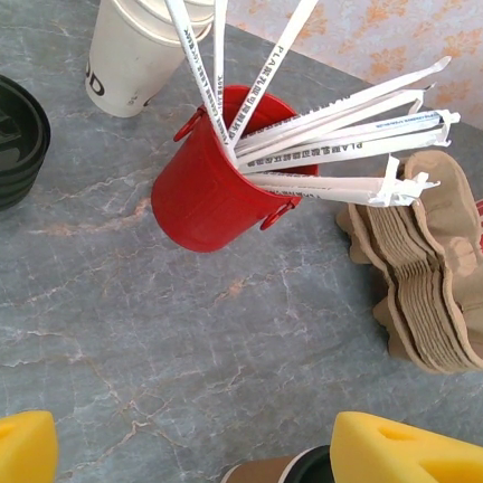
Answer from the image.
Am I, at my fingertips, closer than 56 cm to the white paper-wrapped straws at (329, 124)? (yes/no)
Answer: Yes.
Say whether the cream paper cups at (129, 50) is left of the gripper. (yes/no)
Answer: Yes.
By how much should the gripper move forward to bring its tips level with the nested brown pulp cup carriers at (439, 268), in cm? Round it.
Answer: That'd be 30 cm.
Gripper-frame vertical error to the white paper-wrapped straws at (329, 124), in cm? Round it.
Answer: The TCP, moving up or down in the gripper's frame to center on the white paper-wrapped straws at (329, 124), needs to go 3 cm up.
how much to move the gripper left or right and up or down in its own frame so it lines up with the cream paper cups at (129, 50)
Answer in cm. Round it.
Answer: In the end effector's frame, pointing the fingers straight at the cream paper cups at (129, 50) calls for a shift of 5 cm to the left and 8 cm up.
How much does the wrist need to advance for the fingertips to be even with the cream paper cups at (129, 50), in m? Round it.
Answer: 0.31 m forward.
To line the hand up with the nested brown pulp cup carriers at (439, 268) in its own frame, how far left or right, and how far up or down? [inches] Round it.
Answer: You'd move 9 in to the right and 4 in down.
